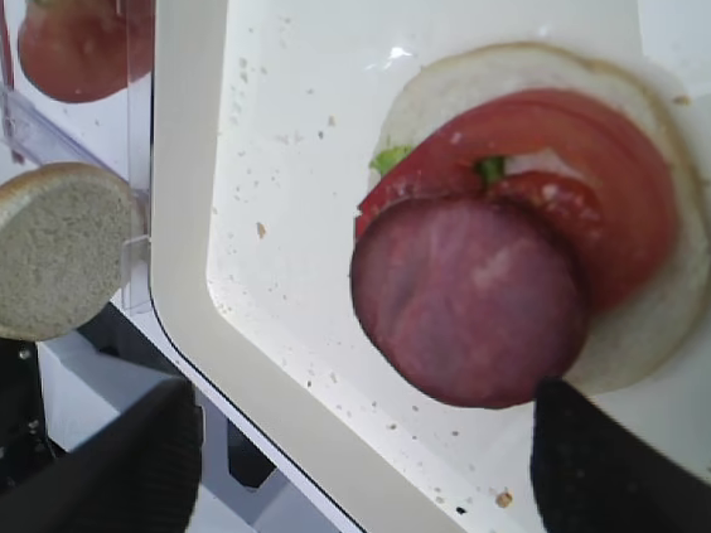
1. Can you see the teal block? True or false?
False.
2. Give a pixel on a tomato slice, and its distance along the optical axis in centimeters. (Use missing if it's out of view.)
<590, 178>, 13.0 cm
